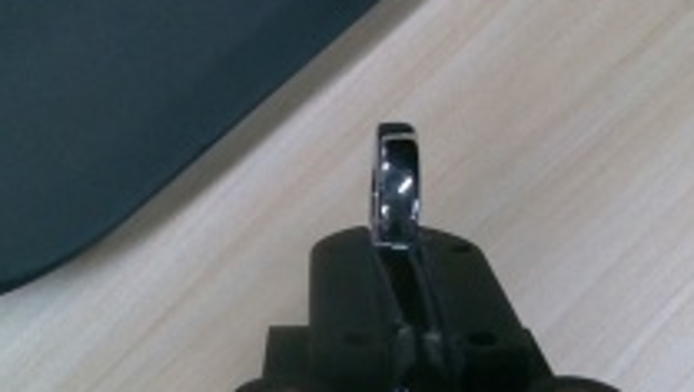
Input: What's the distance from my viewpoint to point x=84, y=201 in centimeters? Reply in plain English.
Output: Estimated at 20 centimetres.
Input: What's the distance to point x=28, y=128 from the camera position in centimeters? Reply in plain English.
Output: 20 centimetres.
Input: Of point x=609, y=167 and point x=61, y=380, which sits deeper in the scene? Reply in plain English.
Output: Point x=609, y=167, by depth.
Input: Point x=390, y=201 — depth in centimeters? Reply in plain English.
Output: Roughly 11 centimetres from the viewpoint.
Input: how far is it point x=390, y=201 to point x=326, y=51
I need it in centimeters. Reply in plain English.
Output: Straight line: 11 centimetres.
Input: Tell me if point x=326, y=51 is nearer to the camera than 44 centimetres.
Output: Yep.
